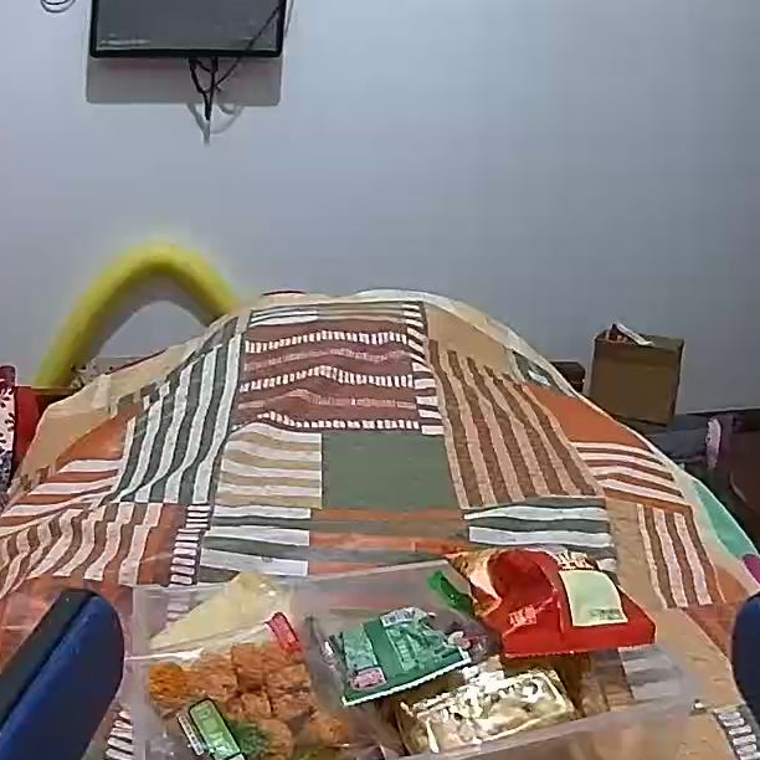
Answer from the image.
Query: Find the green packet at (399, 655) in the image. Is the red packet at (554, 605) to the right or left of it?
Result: right
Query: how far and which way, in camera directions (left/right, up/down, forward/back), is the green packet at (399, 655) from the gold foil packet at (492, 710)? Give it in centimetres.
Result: 4.1 cm left, 2.3 cm up and 1.2 cm forward
